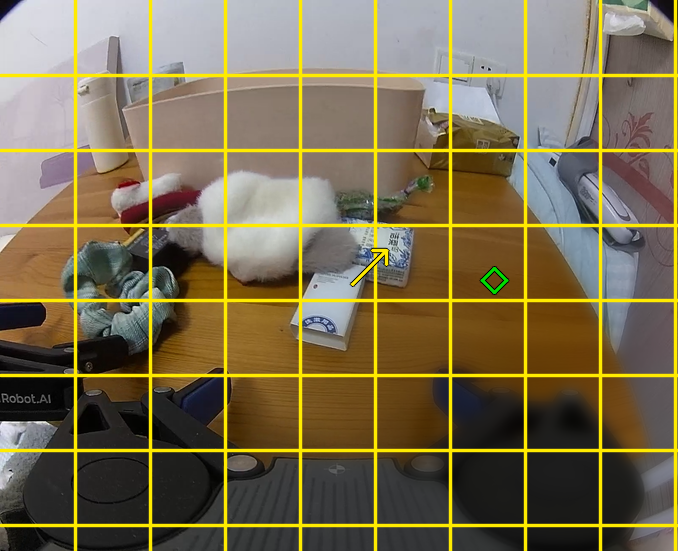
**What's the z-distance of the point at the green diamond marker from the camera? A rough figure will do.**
About 0.23 m.

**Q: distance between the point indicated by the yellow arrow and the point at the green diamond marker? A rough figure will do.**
About 0.09 m.

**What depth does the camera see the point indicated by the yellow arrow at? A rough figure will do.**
About 0.21 m.

